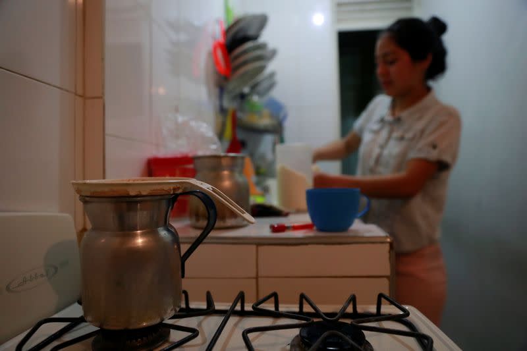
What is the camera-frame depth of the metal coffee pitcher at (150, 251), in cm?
37.8
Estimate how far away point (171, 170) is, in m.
0.89
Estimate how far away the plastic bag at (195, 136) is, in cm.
102.8
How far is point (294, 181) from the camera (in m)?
1.12
